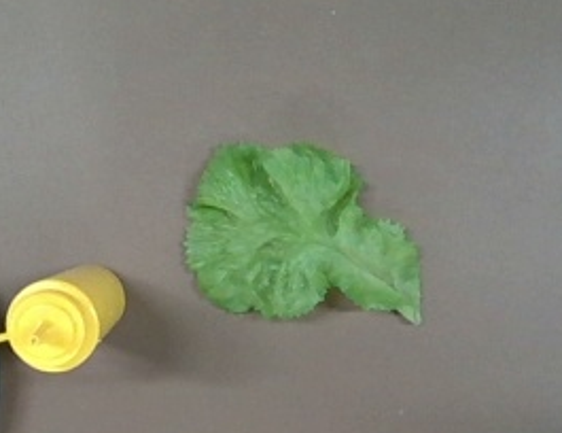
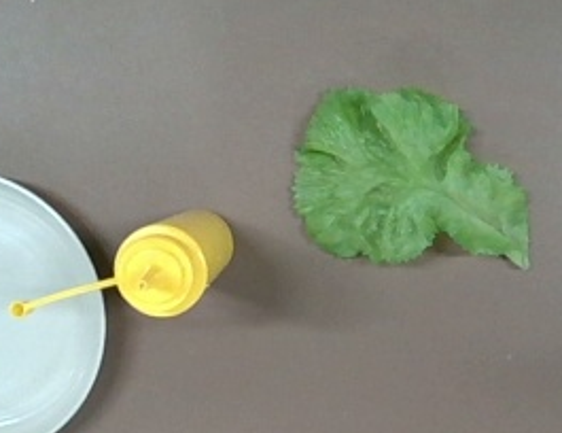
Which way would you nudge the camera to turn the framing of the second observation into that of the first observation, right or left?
right
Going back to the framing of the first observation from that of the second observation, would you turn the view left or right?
right
